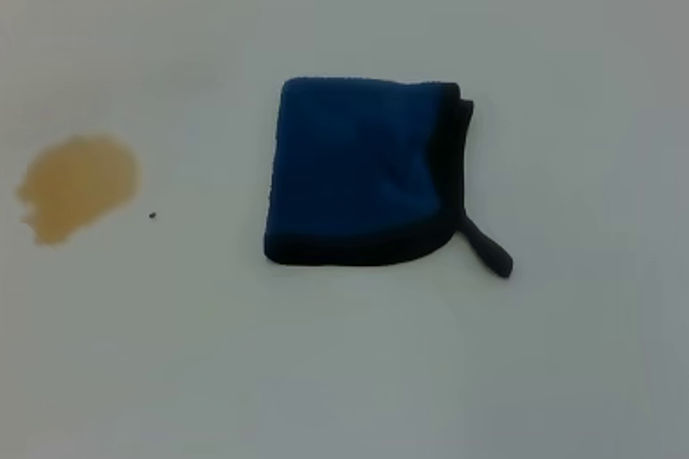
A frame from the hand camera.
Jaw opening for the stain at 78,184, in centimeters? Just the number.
6.8
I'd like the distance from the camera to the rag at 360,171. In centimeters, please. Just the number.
59.6
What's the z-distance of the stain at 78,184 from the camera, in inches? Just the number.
24.0
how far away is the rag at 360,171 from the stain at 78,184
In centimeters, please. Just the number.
15.7
